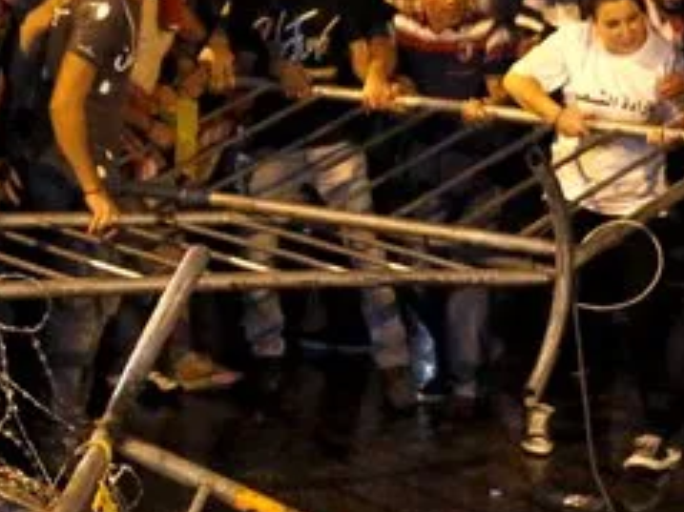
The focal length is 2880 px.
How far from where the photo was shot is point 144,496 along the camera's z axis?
29.2ft

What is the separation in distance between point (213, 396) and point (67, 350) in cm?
115

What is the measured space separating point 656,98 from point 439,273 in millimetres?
2330

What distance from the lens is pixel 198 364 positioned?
1013 centimetres

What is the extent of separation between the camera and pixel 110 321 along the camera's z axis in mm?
9834

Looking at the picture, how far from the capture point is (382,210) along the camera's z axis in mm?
10233

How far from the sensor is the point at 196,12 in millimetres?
9946

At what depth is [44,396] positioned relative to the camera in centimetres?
957

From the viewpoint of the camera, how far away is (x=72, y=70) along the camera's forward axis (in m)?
8.65

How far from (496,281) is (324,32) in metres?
2.78

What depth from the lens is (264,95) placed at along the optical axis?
10.1 metres

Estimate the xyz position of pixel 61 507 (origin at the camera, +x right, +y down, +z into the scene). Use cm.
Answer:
(-55, 49, 562)

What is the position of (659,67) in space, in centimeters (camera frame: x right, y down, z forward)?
(105, -62, 964)

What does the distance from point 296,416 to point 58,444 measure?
1064mm

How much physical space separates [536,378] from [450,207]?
2814mm

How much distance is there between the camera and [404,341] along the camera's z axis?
10.2 meters

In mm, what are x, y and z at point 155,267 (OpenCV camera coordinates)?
(-539, 33, 8350)

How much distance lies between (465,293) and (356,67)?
88cm
